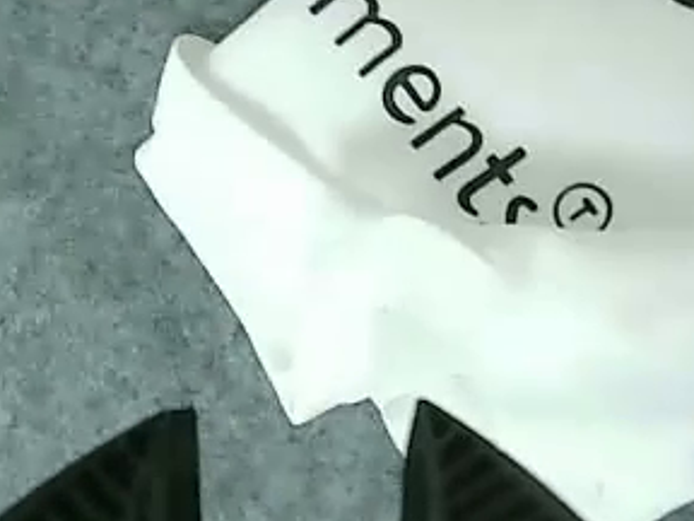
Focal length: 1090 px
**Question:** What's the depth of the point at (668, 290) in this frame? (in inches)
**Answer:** 9.0

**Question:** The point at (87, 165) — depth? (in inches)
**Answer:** 10.5

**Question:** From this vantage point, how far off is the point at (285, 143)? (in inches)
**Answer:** 9.8

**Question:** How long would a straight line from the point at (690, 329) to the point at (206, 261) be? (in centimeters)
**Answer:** 11.0

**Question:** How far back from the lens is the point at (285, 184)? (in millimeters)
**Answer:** 249

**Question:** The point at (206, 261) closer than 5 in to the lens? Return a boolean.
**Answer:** False

